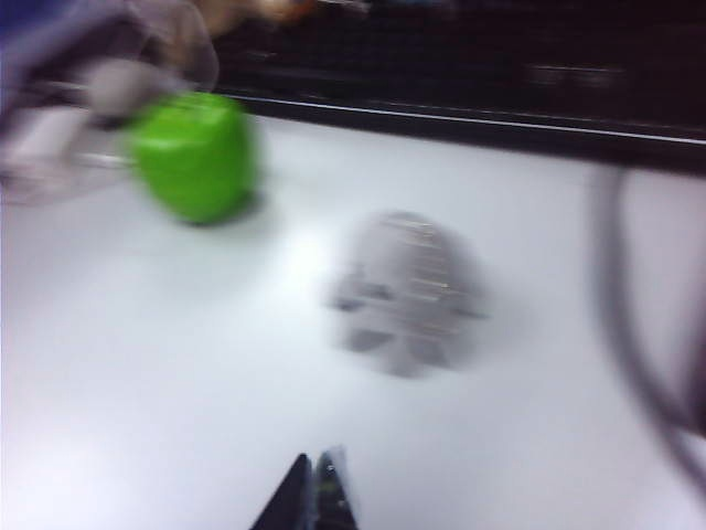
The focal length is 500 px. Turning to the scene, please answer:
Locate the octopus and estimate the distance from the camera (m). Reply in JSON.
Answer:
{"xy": [410, 290], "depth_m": 0.226}

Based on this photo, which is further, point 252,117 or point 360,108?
point 252,117

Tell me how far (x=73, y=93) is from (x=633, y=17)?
0.489 meters

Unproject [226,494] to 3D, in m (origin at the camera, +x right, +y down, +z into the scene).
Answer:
(-0.057, 0.099, 0.216)

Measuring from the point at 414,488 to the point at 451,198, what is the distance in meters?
0.188

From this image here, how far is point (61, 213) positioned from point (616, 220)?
1.258ft

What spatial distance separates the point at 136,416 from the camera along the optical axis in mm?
248

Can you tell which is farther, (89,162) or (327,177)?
(89,162)

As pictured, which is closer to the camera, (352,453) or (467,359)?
(352,453)

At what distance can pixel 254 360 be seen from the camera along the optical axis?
0.861ft

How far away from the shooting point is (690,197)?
0.304 meters

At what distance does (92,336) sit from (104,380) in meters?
0.035

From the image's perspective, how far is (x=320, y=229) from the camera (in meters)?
0.327

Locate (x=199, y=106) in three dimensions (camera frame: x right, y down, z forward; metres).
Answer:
(-0.100, -0.098, 0.314)

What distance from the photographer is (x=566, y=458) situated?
0.209m

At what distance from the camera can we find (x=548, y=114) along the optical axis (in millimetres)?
327

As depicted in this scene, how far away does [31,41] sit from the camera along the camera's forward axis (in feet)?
1.605

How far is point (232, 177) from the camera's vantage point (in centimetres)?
31.1
